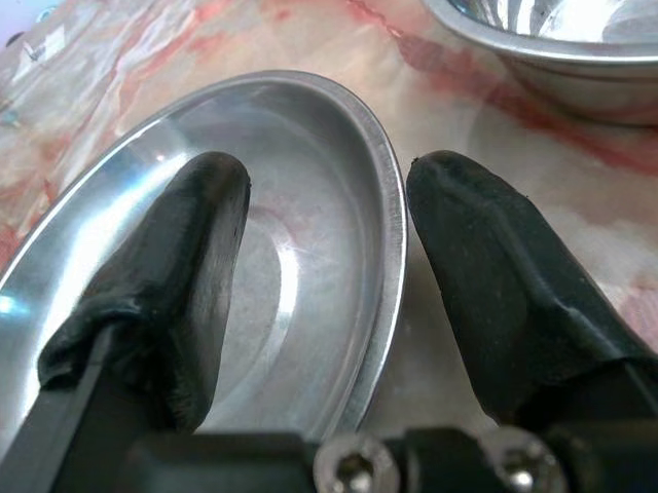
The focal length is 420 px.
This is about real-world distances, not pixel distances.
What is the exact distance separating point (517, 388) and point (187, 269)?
0.052 metres

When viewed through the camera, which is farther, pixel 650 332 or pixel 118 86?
pixel 118 86

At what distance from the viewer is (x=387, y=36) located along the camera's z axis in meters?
0.197

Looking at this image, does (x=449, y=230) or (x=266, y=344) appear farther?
(x=266, y=344)

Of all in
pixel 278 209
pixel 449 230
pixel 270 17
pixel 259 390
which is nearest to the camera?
pixel 449 230

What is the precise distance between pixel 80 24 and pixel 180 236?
2.415 ft

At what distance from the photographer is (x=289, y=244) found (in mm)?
146

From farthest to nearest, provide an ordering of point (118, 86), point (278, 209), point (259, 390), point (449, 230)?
point (118, 86)
point (278, 209)
point (259, 390)
point (449, 230)

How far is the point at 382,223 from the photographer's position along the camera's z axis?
93 mm

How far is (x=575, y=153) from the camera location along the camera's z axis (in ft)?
0.383

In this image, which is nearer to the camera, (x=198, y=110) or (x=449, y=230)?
(x=449, y=230)

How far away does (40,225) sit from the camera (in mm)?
194

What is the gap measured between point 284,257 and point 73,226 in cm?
12.0

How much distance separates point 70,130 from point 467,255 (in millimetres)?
379

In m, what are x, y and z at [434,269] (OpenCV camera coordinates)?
(0.025, 0.006, 0.097)

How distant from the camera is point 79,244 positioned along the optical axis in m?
0.198

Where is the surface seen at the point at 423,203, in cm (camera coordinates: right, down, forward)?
(2.2, -0.9, 9.5)

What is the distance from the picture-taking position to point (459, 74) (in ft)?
0.517

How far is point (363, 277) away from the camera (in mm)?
120

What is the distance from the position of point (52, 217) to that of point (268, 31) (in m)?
0.173

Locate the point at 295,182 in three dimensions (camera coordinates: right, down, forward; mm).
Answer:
(-12, -23, 156)

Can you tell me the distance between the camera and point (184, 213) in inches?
2.57

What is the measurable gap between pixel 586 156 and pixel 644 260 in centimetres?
3.6
